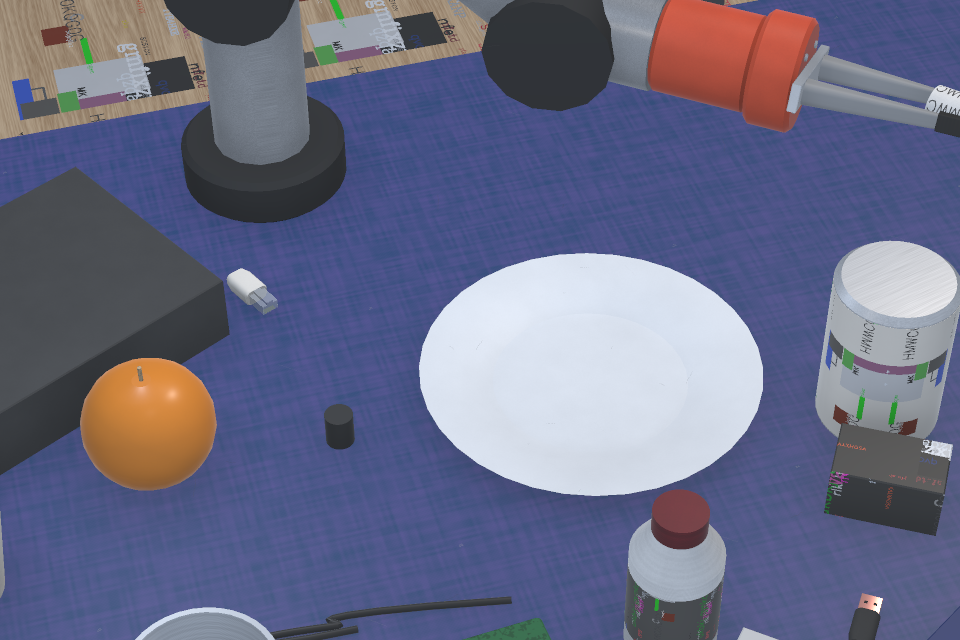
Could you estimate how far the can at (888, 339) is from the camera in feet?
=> ~3.8 ft
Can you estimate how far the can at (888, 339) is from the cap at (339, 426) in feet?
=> ~1.1 ft
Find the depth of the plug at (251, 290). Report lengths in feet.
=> ~4.4 ft
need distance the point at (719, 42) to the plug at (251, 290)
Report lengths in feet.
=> ~1.1 ft
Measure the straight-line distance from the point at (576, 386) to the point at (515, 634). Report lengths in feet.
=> ~0.7 ft
